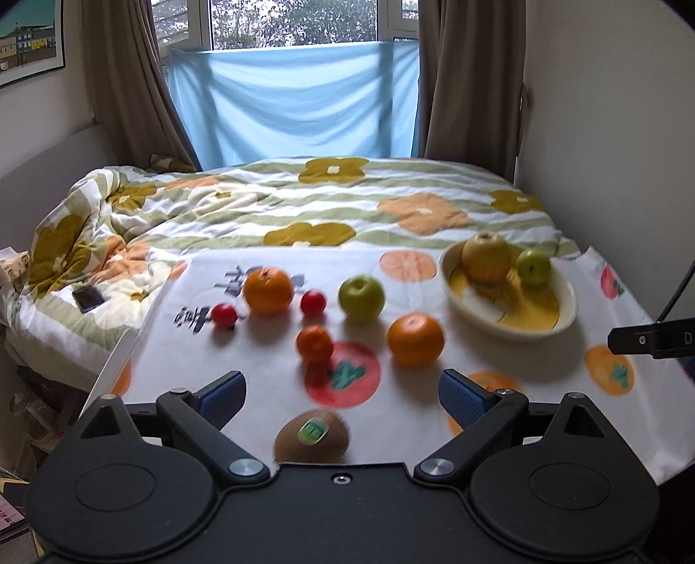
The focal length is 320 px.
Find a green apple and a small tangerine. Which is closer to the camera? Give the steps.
Green apple: at (533, 266), depth ≈ 38.5 cm
Small tangerine: at (314, 343), depth ≈ 31.7 cm
Depths: 31.7 < 38.5
Closer: small tangerine
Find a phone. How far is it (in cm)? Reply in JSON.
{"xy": [88, 297], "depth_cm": 71.0}
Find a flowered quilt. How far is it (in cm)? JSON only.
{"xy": [303, 203], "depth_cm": 104.8}
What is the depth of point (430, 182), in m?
1.131
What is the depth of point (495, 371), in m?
0.314
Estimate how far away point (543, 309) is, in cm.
37.2
